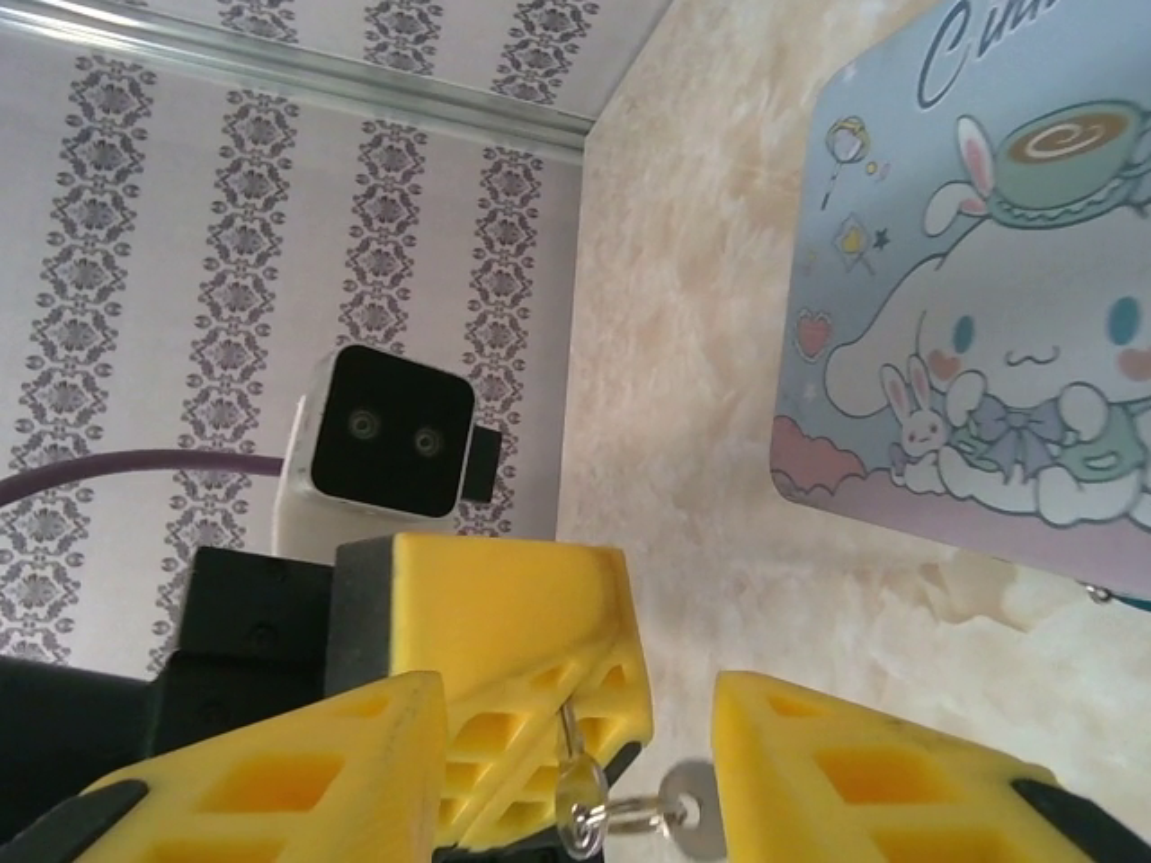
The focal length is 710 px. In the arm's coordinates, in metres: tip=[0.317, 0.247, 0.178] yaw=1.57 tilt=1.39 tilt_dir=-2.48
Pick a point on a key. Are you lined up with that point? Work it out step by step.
Key: at (571, 752)
Spot straight below the gripper: right of the image
Offset right in the image ≈ -0.024 m
Offset up in the image ≈ -0.005 m
Image right, in the arm's axes = (cos(yaw), sin(yaw)) = (cos(1.57), sin(1.57)) = (0.001, 1.000)
Image up, in the arm's axes = (-sin(yaw), cos(yaw)) = (-1.000, 0.001)
Move = offset right · image right + offset up · image up = -0.024 · (0.001, 1.000) + (-0.005) · (-1.000, 0.001) = (0.005, -0.024) m
Target = tip + move = (0.317, 0.247) + (0.005, -0.024) = (0.322, 0.223) m
Length of the move = √(0.005² + (-0.024)²) = 0.025 m
Lined up (within 0.02 m)? 0.025 ≥ 0.02, so no
